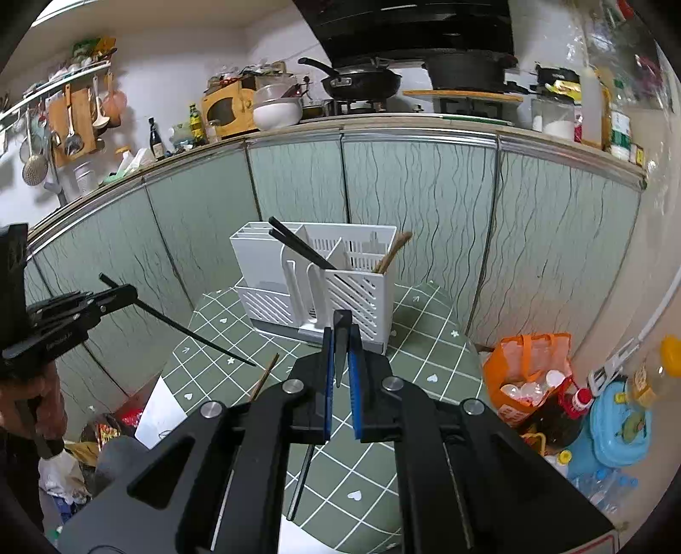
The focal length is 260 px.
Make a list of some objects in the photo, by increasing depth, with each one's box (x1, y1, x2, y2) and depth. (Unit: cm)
white plastic utensil holder: [231, 222, 396, 353], 40.9 cm
orange bag: [483, 333, 572, 427], 53.6 cm
black cooking pot: [423, 50, 517, 93], 54.9 cm
black cooking pot: [298, 58, 401, 101], 75.9 cm
white bowl: [253, 98, 302, 131], 79.7 cm

